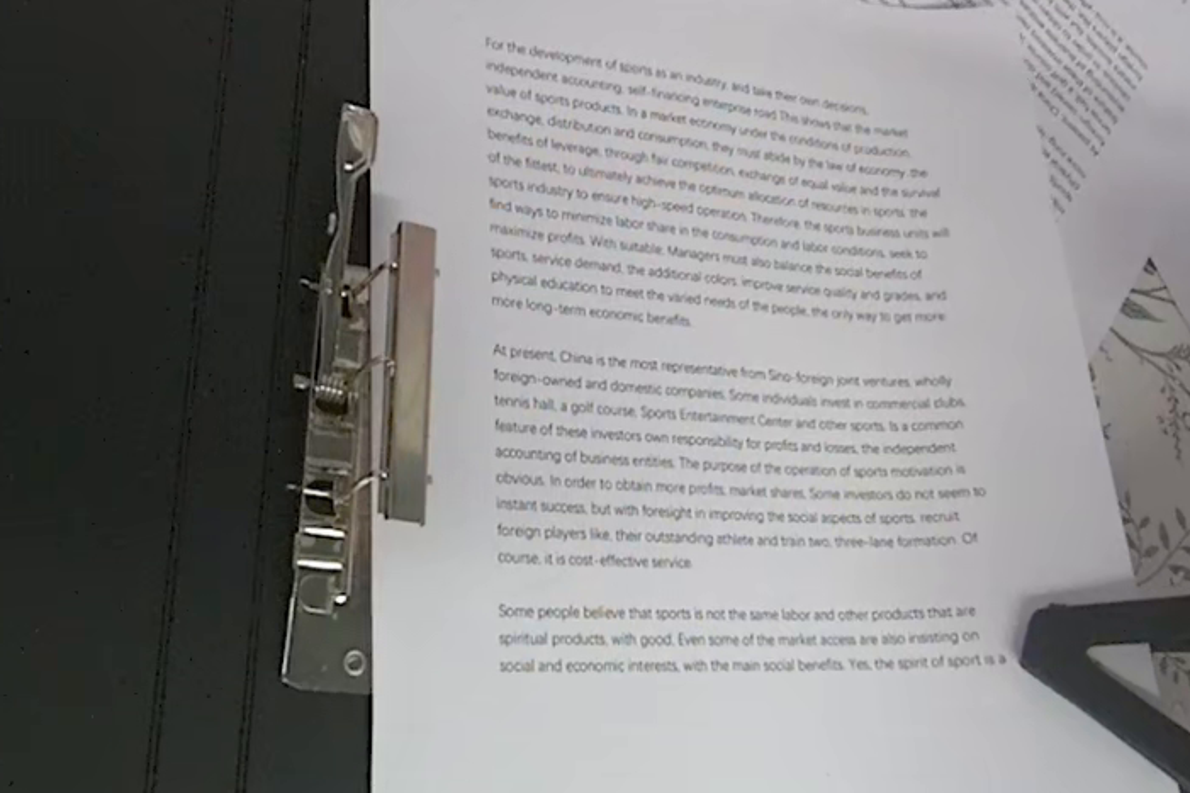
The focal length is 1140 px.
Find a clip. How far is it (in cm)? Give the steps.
Location: (357, 394)
Edges: (305, 396), (429, 407)
Apparent size = sqrt((429 - 305)^2 + (407 - 396)^2) = 124 px
True size: about 3.0 cm
Depth = focal length * true size / apparent size = 1140 * 3.0 / 124 = 27.6 cm
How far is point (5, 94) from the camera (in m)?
0.27
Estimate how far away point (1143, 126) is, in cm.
39.5
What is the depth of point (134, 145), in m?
0.28
